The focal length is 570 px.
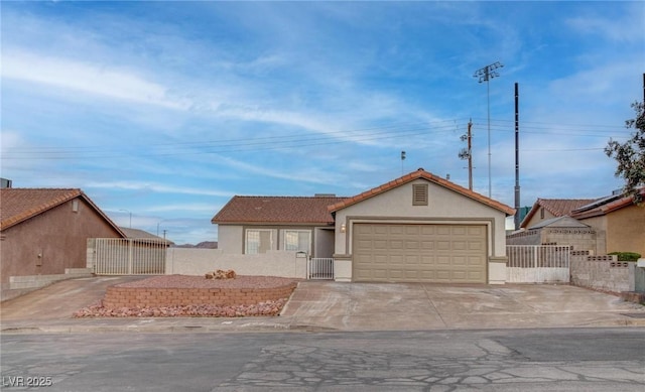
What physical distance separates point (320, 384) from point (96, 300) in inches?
555

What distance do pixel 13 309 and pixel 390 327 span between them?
41.8 feet

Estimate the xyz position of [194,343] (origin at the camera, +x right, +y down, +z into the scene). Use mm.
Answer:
(-2708, 3100, 12008)

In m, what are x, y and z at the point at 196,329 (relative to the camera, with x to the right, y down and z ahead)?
(-3.26, 3.43, 14.68)

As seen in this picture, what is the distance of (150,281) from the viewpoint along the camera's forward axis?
19.8 m

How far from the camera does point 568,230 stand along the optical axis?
81.0 feet

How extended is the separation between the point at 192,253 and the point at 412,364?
16730 millimetres

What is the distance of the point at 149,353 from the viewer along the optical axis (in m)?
10.6

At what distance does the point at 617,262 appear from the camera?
779 inches

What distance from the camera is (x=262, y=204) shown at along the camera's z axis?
102 ft

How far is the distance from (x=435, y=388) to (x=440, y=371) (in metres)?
1.04

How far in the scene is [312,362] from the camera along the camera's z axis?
30.4 feet

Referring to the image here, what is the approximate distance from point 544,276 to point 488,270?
2347mm

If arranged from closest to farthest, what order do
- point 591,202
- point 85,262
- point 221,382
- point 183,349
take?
point 221,382 → point 183,349 → point 85,262 → point 591,202

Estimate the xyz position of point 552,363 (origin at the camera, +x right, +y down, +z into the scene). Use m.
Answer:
(3.54, 2.57, 8.77)

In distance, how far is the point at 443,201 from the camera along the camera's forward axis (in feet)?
75.7

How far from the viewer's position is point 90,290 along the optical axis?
2134 centimetres

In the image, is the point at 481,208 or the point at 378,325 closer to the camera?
the point at 378,325

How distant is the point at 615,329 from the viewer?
42.4 ft

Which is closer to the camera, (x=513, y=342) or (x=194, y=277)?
(x=513, y=342)

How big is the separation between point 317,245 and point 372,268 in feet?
21.9

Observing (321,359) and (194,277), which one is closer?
(321,359)

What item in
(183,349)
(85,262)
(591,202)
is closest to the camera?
(183,349)
